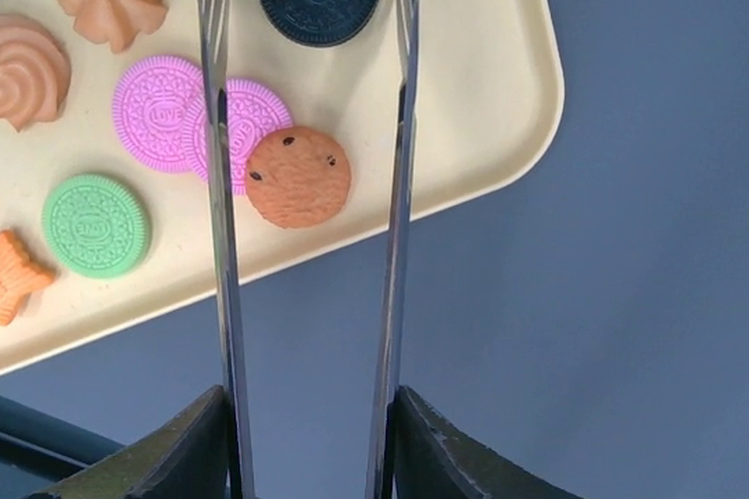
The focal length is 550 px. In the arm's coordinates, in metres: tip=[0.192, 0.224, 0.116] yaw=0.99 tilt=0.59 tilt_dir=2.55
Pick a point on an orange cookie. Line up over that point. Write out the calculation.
Orange cookie: at (298, 178)
Going straight down, the gripper lands at: (312, 301)
Error right in the picture ≈ -0.006 m
Error up in the picture ≈ 0.055 m
Picture right, in the arm's axes = (cos(yaw), sin(yaw)) = (cos(0.99), sin(0.99)) = (0.549, 0.836)
Picture up, in the arm's axes = (-sin(yaw), cos(yaw)) = (-0.836, 0.549)
Move = error right × picture right + error up × picture up = -0.006 × (0.549, 0.836) + 0.055 × (-0.836, 0.549) = (-0.049, 0.025) m
Target = tip + move = (0.192, 0.224) + (-0.049, 0.025) = (0.143, 0.249) m
Distance to move = √((-0.049)² + 0.025²) = 0.055 m
Lined up already (within 0.02 m)? 0.055 ≥ 0.02, so no
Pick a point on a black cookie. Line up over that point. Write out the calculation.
Black cookie: at (319, 15)
Going straight down, the gripper lands at: (312, 301)
Error right in the picture ≈ 0.002 m
Error up in the picture ≈ 0.114 m
Picture right, in the arm's axes = (cos(yaw), sin(yaw)) = (cos(0.99), sin(0.99)) = (0.549, 0.836)
Picture up, in the arm's axes = (-sin(yaw), cos(yaw)) = (-0.836, 0.549)
Move = error right × picture right + error up × picture up = 0.002 × (0.549, 0.836) + 0.114 × (-0.836, 0.549) = (-0.094, 0.064) m
Target = tip + move = (0.192, 0.224) + (-0.094, 0.064) = (0.098, 0.288) m
Distance to move = √((-0.094)² + 0.064²) = 0.114 m
Lined up already (within 0.02 m)? 0.114 ≥ 0.02, so no
